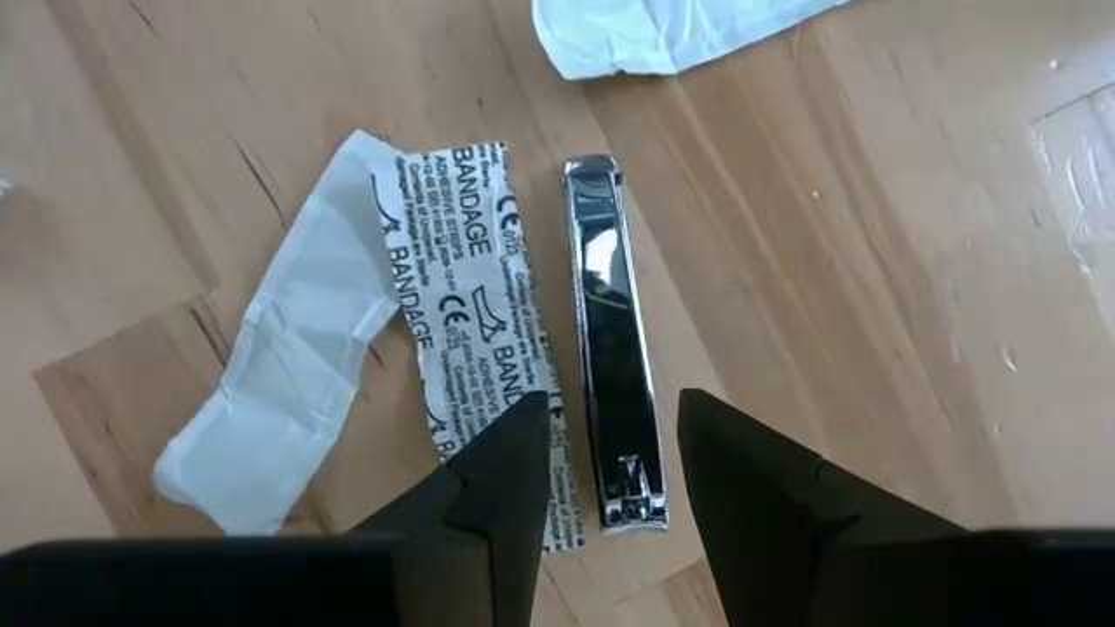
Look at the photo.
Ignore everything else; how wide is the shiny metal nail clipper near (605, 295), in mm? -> 13 mm
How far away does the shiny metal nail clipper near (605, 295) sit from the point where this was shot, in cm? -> 11.8 cm
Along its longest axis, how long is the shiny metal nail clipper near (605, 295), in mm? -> 79 mm
